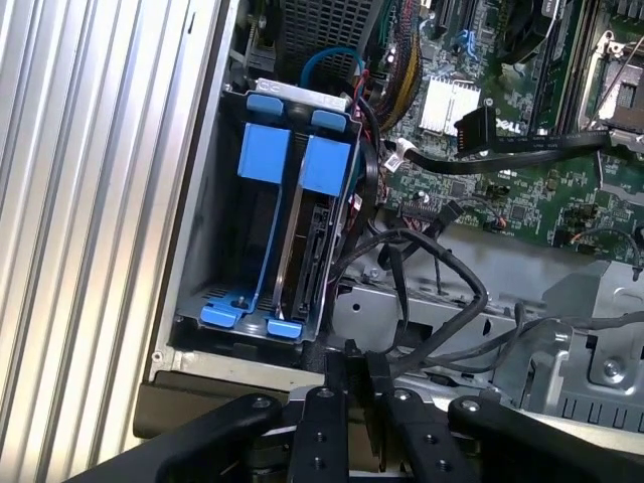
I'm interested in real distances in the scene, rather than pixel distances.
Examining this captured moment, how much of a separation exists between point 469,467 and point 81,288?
34.5 centimetres

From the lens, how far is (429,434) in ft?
0.31

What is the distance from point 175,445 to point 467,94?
1.087ft

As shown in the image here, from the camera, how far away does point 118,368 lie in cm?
34.1

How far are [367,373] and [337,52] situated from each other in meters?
0.20

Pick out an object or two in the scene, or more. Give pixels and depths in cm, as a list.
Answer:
- disk (314, 226): 20.0 cm

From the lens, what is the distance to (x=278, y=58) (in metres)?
0.25

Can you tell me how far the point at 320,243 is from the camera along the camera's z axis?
201 millimetres

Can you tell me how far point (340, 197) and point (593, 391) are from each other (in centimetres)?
22.5

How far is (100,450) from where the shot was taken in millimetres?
344

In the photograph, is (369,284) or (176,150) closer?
(369,284)

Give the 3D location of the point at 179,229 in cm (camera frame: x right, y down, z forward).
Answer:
(-6.4, -0.7, 17.7)

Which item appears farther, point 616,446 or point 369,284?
point 369,284

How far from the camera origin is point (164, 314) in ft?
0.59

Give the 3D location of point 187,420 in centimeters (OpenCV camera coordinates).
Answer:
(-6.1, 7.9, 17.9)

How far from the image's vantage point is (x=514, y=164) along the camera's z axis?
0.33 meters

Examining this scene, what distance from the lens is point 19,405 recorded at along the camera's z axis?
1.094 feet

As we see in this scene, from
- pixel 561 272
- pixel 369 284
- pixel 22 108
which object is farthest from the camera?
pixel 561 272
